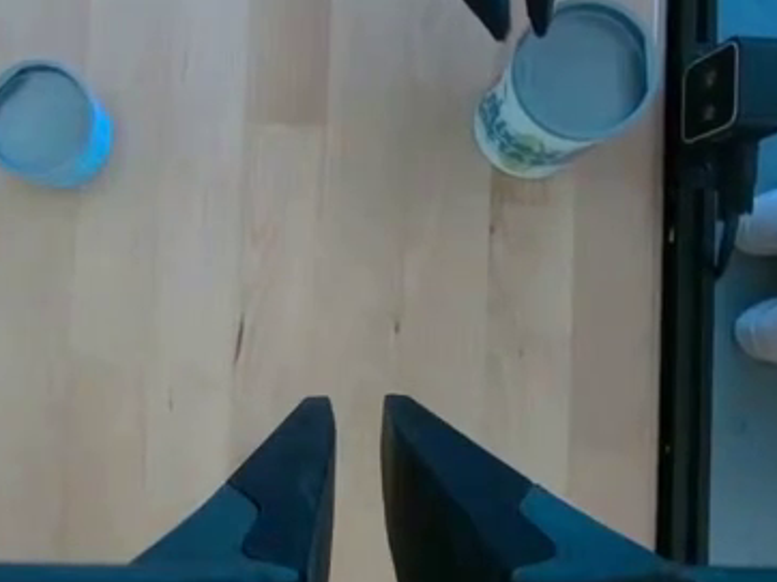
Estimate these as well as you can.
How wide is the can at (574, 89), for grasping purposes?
6.1 centimeters
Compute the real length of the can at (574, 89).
9.7 centimeters
